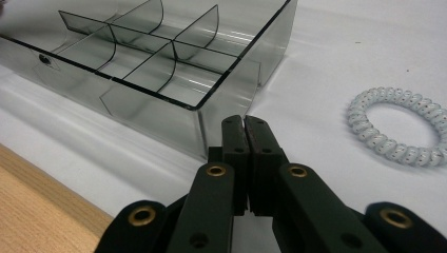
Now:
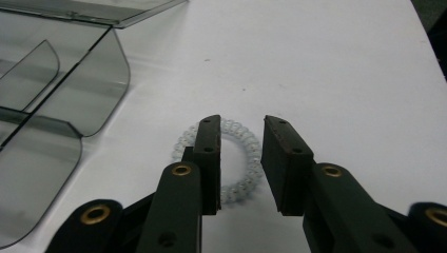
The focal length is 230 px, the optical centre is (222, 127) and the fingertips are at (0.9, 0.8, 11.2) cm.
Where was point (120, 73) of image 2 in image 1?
[283, 39]
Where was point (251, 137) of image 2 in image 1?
[439, 109]
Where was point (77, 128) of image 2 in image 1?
[260, 73]
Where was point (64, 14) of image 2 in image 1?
out of view
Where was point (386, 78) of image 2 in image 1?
out of view
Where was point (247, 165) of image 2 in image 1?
[437, 136]
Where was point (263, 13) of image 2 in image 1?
[410, 8]
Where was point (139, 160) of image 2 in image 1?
[308, 115]
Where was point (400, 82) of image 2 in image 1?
out of view
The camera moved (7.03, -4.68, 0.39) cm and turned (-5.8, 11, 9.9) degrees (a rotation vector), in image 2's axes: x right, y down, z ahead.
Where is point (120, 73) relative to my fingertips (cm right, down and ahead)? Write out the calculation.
Match in image 1: (283, 39)
Lens distortion: small
With the camera's turn undone = (283, 39) rotated by (5.8, -11, -9.9) degrees = (221, 8)
Shift in x = 221 - 120 = 101 px
Pixels from centre = 221 - 222 = -1 px
Depth = (focal length × move right - pixels from centre × move ahead) / shift = (230 × 7.03 - (-1) × 0.39) / 101 = (1616.9 - (-0.39)) / 101 = 1617.29 / 101 = 16.0 cm
Right of the camera = (x - centre x) × depth / focal length = (120 - 222) × 16.0 / 230 = -7.1 cm
Down from the camera = (y - centre y) × depth / focal length = (73 - 127) × 16.0 / 230 = -3.8 cm
From the fingertips = (right, down, depth) - fingertips = (-7.1, -3.8, 16.0) - (0.9, 0.8, 11.2) = (-8.0, -4.6, 4.8) cm
Between the fingers? no
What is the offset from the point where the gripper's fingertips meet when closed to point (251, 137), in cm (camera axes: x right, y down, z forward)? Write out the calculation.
Match in image 1: (439, 109)
Lens distortion: small
With the camera's turn undone = (439, 109) rotated by (5.8, -11, -9.9) degrees = (364, 60)
Shift in x = 364 - 251 = 113 px
Pixels from centre = 364 - 222 = 142 px
Depth = (focal length × move right - pixels from centre × move ahead) / shift = (230 × 7.03 - 142 × 0.39) / 113 = (1616.9 - 55.38) / 113 = 1561.52 / 113 = 13.8 cm
Right of the camera = (x - centre x) × depth / focal length = (251 - 222) × 13.8 / 230 = 1.7 cm
Down from the camera = (y - centre y) × depth / focal length = (137 - 127) × 13.8 / 230 = 0.6 cm
From the fingertips = (right, down, depth) - fingertips = (1.7, 0.6, 13.8) - (0.9, 0.8, 11.2) = (0.8, -0.2, 2.6) cm
Between the fingers? no
